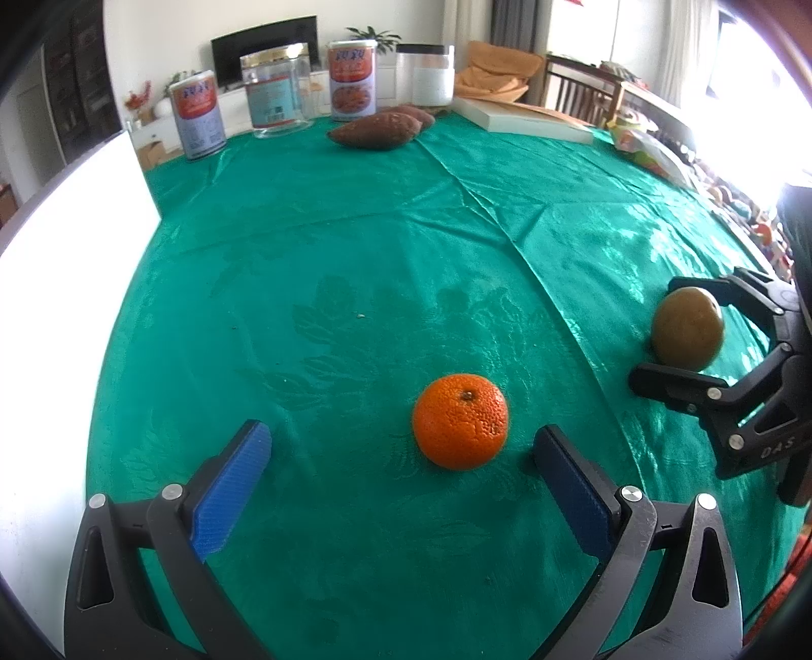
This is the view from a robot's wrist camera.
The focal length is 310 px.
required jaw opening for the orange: 1.3 inches
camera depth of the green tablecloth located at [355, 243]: 7.1 inches
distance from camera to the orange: 3.6 inches
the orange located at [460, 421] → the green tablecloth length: 5.1 inches
